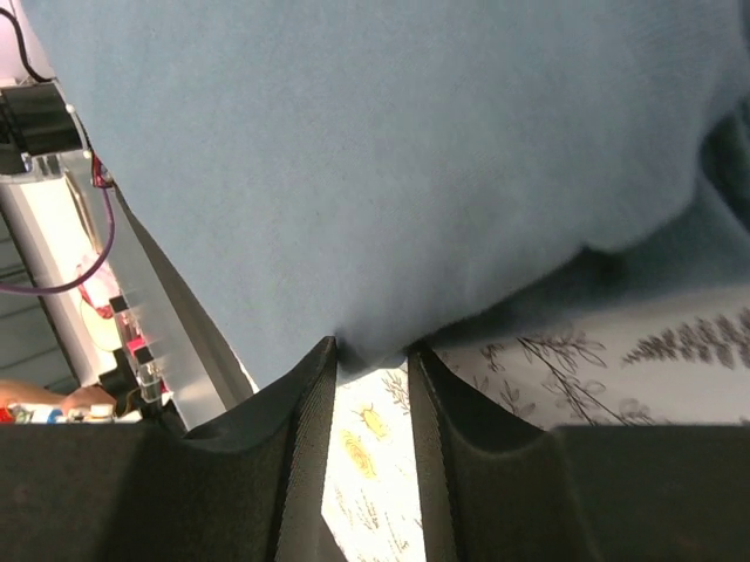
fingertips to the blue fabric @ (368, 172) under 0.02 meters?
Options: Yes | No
No
